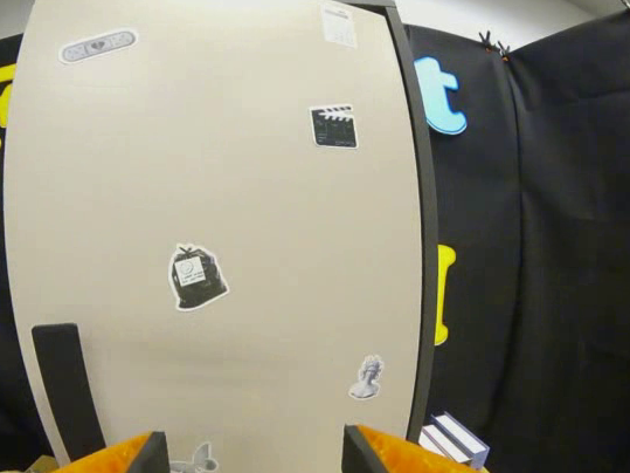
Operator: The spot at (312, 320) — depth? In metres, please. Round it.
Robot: 0.29
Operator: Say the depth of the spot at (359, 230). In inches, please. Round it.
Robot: 13
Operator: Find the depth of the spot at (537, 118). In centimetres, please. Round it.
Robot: 98
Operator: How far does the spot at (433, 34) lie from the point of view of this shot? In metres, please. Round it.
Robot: 0.99
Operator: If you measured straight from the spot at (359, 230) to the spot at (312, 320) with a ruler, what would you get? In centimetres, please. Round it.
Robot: 9
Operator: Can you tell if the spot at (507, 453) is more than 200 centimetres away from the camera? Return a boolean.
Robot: false
